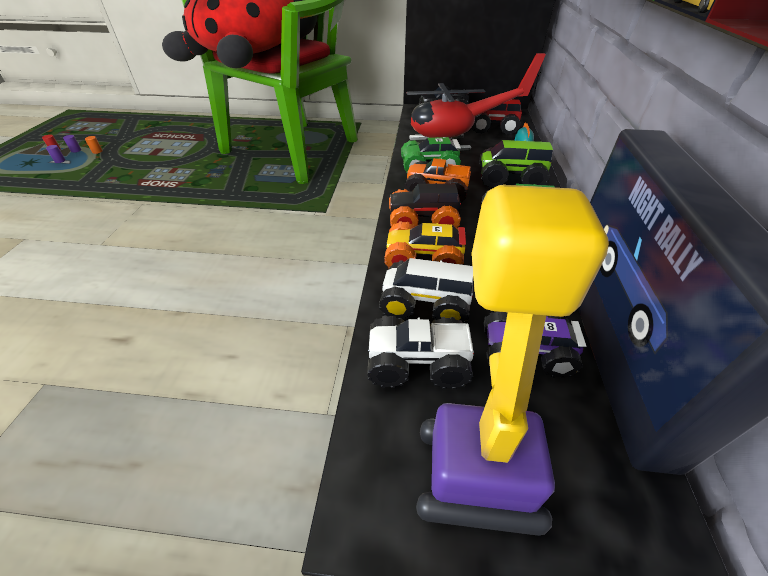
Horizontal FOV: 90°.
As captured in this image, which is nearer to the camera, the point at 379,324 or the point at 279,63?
the point at 379,324

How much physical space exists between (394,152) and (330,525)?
0.655m

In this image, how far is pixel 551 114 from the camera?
2.613 feet

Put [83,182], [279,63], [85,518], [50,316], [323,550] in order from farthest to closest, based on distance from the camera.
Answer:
[83,182]
[279,63]
[50,316]
[85,518]
[323,550]

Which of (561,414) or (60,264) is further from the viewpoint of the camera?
(60,264)

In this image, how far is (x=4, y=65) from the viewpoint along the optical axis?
169.1 cm

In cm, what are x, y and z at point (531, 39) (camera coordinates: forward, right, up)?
(84.1, 32.3, 54.5)

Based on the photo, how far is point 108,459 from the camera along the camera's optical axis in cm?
59.3

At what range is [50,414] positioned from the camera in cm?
64.6

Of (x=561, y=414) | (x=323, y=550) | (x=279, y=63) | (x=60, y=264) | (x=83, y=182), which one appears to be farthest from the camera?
(x=83, y=182)

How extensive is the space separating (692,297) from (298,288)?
0.723 m

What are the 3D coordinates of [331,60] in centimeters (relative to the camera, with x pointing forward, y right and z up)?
(116.1, -15.9, 68.8)

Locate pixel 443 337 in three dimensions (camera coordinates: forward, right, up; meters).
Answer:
(0.373, 0.058, -0.048)

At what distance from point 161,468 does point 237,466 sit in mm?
115

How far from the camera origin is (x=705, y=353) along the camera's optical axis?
0.829 feet

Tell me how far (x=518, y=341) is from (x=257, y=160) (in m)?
1.311

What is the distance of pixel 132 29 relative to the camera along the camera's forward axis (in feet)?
4.754

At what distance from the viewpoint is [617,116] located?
53.0 centimetres

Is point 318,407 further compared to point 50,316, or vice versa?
point 50,316

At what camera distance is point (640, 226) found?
1.111 feet

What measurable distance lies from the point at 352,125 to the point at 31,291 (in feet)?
3.370

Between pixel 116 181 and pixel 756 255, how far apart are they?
4.842ft

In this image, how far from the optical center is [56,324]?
2.587 feet
